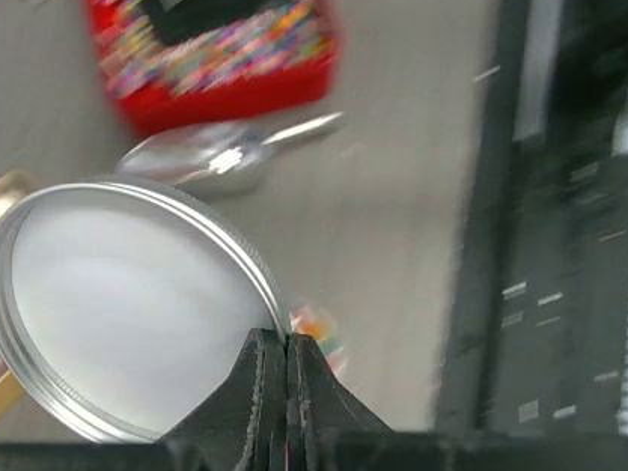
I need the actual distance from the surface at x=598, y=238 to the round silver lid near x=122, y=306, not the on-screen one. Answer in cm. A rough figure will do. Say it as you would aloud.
forty-three centimetres
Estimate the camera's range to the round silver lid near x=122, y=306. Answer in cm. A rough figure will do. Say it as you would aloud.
sixteen centimetres
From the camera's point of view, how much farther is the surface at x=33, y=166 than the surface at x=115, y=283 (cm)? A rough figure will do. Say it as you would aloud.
thirty-three centimetres
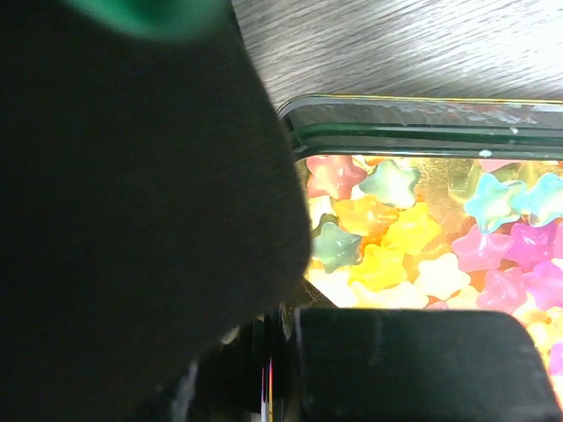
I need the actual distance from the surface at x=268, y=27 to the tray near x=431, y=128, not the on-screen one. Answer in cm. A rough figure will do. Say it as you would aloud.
nine centimetres
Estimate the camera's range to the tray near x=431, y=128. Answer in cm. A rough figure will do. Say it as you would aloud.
sixteen centimetres
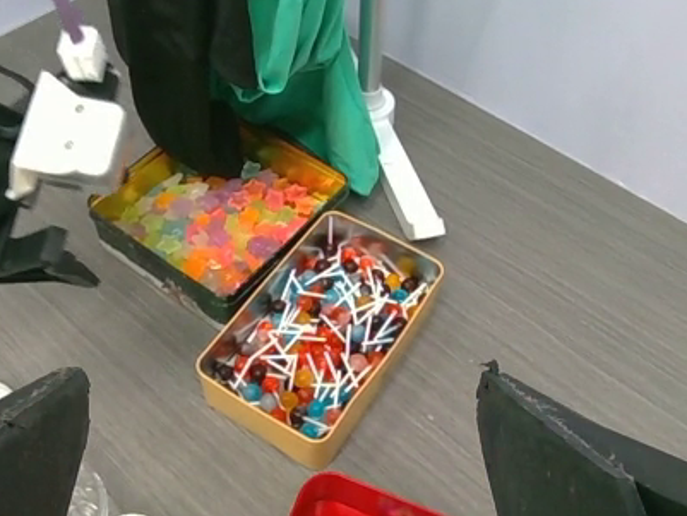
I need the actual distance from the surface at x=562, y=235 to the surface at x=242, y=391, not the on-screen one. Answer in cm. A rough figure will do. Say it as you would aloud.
thirty-four centimetres
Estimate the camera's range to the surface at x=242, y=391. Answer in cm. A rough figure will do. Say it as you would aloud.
fifty-one centimetres
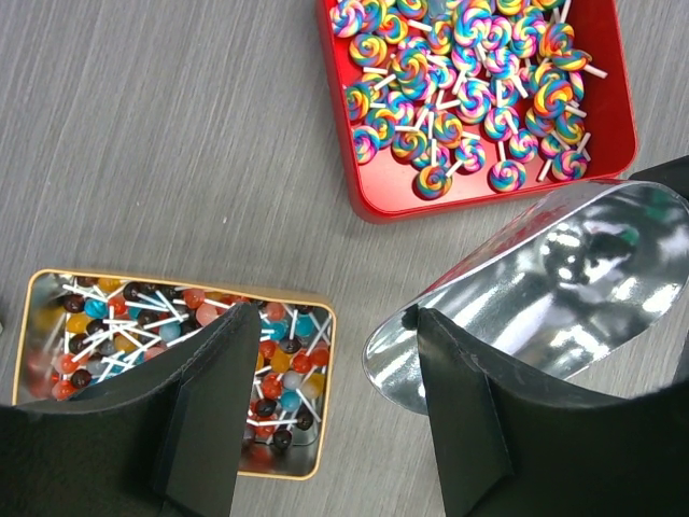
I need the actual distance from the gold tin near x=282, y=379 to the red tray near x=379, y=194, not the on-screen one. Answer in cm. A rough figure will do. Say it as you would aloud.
fifteen centimetres
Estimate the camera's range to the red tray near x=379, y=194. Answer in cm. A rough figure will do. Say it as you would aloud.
thirty-one centimetres
